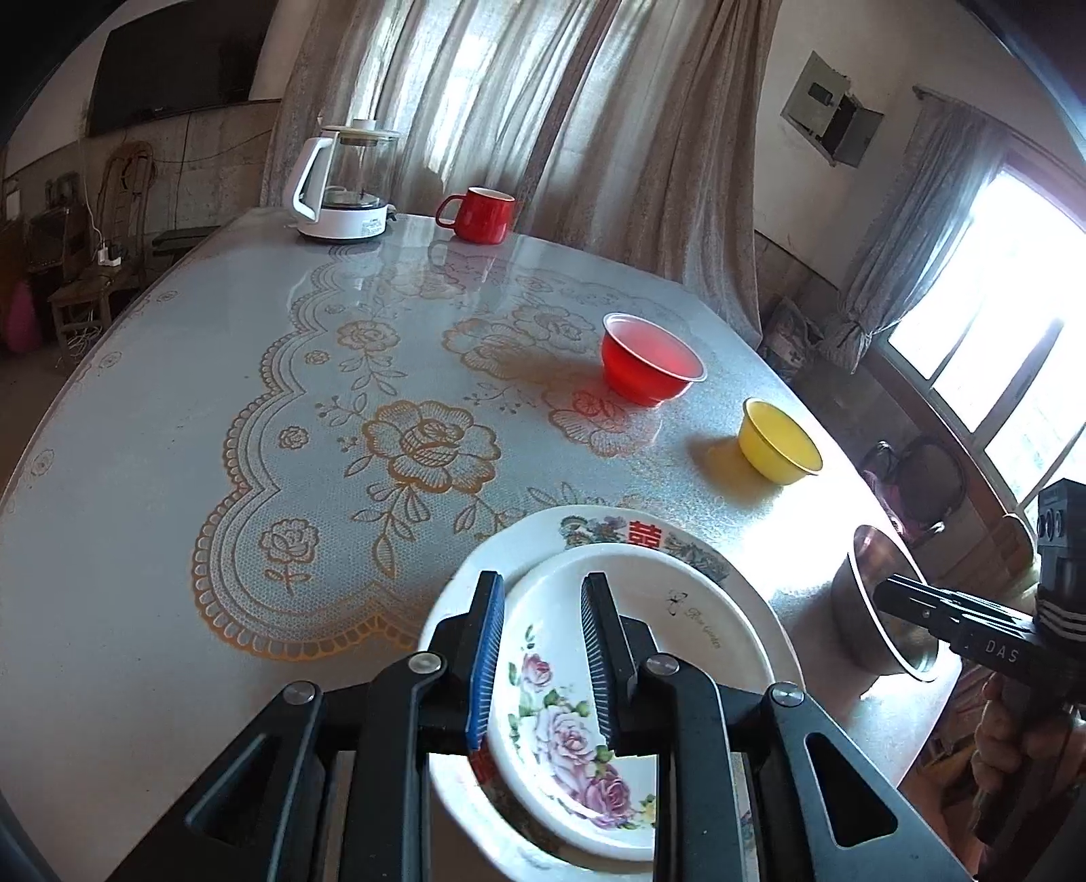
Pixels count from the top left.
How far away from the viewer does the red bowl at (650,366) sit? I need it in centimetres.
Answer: 34.7 cm
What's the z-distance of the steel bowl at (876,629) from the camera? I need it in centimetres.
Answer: 21.9 cm
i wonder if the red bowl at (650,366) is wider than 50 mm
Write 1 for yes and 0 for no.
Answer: 1
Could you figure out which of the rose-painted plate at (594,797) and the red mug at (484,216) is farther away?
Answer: The red mug
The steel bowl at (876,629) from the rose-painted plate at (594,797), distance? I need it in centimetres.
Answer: 24.5 cm
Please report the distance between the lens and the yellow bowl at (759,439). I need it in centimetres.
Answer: 37.0 cm
